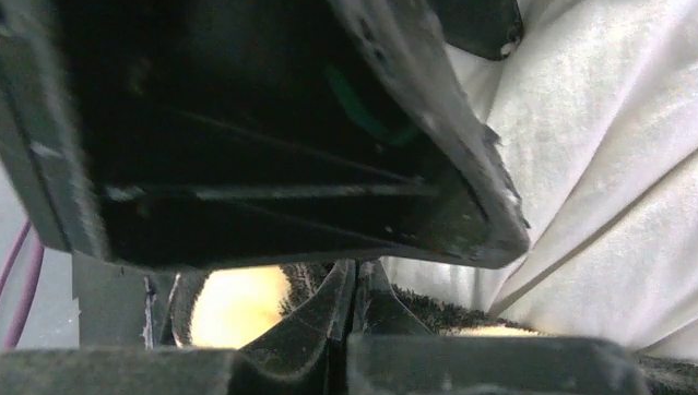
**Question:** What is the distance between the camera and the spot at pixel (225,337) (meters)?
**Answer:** The camera is 0.160 m from the spot at pixel (225,337).

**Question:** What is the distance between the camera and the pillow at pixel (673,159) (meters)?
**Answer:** The camera is 0.108 m from the pillow at pixel (673,159).

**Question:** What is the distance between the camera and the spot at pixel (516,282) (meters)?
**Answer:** The camera is 0.131 m from the spot at pixel (516,282).

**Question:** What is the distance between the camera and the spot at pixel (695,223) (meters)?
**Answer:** The camera is 0.106 m from the spot at pixel (695,223).

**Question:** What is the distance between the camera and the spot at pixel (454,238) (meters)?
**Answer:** The camera is 0.092 m from the spot at pixel (454,238).

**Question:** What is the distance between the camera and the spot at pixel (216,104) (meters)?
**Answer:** The camera is 0.065 m from the spot at pixel (216,104).

